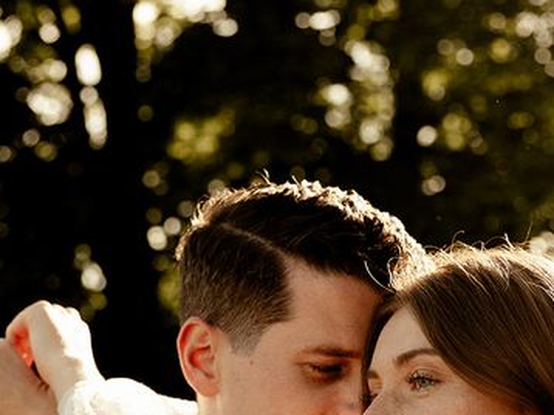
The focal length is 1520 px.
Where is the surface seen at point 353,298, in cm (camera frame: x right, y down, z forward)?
(18, 21, 360)

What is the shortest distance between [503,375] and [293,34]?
10097 mm

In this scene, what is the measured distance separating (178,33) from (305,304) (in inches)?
443

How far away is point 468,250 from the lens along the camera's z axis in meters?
3.60

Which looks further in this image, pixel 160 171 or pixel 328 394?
pixel 160 171

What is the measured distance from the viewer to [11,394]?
11.7 ft

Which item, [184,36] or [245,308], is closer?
[245,308]

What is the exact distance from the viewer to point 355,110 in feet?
46.4

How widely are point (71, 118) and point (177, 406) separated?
10.9m

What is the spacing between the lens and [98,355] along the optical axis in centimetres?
1375

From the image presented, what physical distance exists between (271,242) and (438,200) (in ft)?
31.4

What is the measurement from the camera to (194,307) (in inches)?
150

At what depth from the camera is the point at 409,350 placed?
10.7 feet

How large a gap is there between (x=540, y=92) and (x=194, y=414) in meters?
10.0

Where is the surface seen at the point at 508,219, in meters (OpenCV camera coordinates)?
(2.02, 0.10, 13.21)

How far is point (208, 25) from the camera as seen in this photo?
1378 centimetres

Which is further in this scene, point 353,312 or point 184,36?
point 184,36

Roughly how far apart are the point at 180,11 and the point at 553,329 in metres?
12.0

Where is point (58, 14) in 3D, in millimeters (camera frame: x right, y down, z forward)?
(-2079, -1831, 14533)

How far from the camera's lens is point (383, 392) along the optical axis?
3310mm

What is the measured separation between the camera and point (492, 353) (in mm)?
3182
